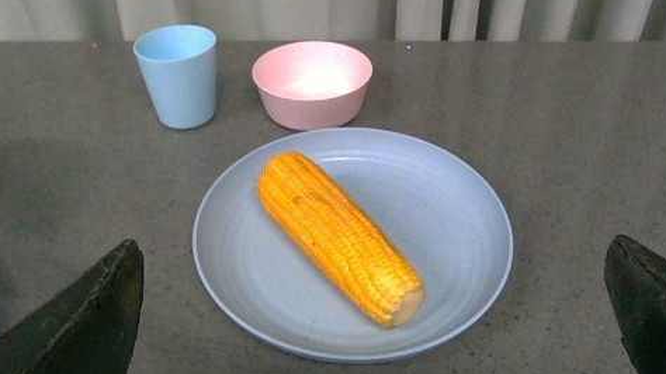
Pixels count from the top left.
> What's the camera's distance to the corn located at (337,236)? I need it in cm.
36.6 cm
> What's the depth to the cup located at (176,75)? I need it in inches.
19.9 in
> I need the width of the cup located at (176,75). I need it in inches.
2.6 in
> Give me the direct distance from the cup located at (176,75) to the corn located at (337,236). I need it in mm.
232 mm
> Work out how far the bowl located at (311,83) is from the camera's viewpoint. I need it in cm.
60.2 cm
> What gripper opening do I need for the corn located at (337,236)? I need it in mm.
49 mm
